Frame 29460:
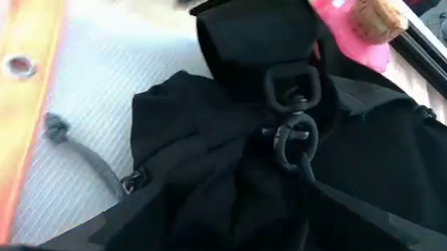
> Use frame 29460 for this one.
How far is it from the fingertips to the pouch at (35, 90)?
12.2cm
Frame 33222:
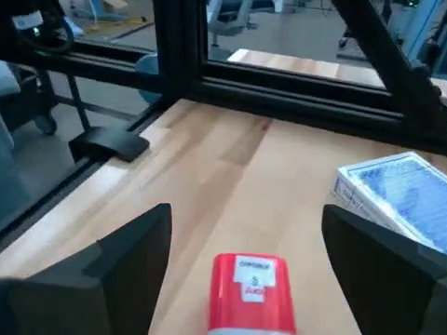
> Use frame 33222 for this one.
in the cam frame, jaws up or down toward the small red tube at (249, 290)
Down
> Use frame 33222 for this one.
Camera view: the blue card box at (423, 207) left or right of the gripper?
Right
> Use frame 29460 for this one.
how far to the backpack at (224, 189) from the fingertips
0.7cm
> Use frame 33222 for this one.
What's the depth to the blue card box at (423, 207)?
17.0cm
